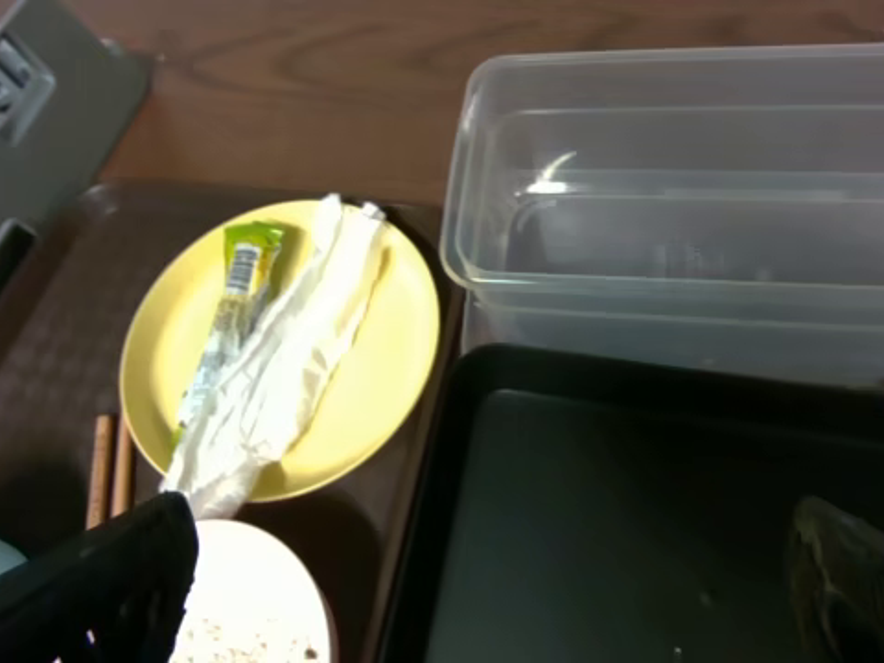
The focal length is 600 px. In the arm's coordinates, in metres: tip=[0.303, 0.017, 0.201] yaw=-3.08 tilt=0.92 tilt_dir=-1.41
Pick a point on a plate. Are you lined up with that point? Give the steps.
Plate: at (383, 369)
Spot straight below the gripper: (546, 611)
Error right in the picture: about -0.085 m
Error up in the picture: about 0.125 m
Picture right, in the arm's axes = (cos(yaw), sin(yaw)) = (cos(-3.08), sin(-3.08)) = (-0.998, -0.062)
Picture up, in the arm's axes = (-sin(yaw), cos(yaw)) = (0.062, -0.998)
Move = error right * picture right + error up * picture up = -0.085 * (-0.998, -0.062) + 0.125 * (0.062, -0.998) = (0.093, -0.119) m
New position = tip + move = (0.303, 0.017) + (0.093, -0.119) = (0.396, -0.102) m
Length of the move = sqrt(0.093^2 + (-0.119)^2) = 0.151 m
Lined up (within 0.02 m)? 0.151 >= 0.02, so no
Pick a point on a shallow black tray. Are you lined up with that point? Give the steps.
Shallow black tray: at (621, 472)
Spot straight below the gripper: (546, 611)
Error right in the picture: about 0.041 m
Error up in the picture: about 0.065 m
Picture right, in the arm's axes = (cos(yaw), sin(yaw)) = (cos(-3.08), sin(-3.08)) = (-0.998, -0.062)
Picture up, in the arm's axes = (-sin(yaw), cos(yaw)) = (0.062, -0.998)
Move = error right * picture right + error up * picture up = 0.041 * (-0.998, -0.062) + 0.065 * (0.062, -0.998) = (-0.037, -0.067) m
New position = tip + move = (0.303, 0.017) + (-0.037, -0.067) = (0.266, -0.050) m
Length of the move = sqrt((-0.037)^2 + (-0.067)^2) = 0.077 m
Lined up (within 0.02 m)? 0.077 >= 0.02, so no
